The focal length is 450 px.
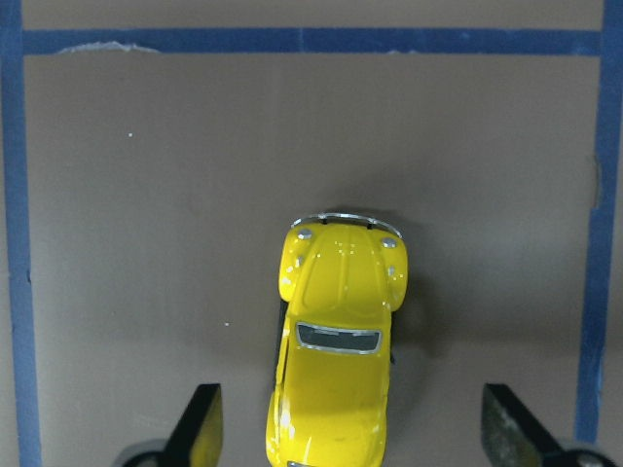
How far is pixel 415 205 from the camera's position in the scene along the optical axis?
183 mm

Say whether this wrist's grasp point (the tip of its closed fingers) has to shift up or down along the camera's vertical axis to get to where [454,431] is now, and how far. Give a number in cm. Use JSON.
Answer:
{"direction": "down", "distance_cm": 2.6}

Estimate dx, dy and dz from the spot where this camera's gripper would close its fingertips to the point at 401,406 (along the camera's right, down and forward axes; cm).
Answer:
(2.5, 1.5, 3.1)

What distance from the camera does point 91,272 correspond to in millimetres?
190

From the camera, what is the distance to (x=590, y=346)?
0.609 ft

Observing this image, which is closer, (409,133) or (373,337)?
(373,337)

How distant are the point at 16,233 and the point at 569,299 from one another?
232 mm

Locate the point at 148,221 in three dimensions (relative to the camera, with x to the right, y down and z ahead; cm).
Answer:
(-6.9, -0.6, 18.7)

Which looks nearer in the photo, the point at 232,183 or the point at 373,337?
the point at 373,337

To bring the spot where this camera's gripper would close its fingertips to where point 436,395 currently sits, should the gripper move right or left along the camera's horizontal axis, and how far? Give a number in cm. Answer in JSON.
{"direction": "right", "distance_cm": 3.9}

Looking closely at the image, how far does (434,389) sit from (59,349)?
0.528ft

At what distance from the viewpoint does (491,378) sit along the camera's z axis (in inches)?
7.43

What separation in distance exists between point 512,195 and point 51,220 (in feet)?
0.624

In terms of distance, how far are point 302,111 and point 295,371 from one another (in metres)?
0.100

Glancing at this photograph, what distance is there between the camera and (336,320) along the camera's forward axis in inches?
6.11

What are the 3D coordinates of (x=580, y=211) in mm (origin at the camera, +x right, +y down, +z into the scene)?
(107, -10, 181)

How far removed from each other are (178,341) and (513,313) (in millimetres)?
140

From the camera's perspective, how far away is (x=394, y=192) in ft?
0.601

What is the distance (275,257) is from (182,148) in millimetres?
59

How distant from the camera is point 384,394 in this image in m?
0.156

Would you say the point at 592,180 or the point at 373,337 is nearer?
the point at 373,337

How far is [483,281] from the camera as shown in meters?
0.185

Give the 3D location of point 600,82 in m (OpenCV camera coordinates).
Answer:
(0.112, -0.060, 0.176)

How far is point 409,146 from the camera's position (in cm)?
18.1

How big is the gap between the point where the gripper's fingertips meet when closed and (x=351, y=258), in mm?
49
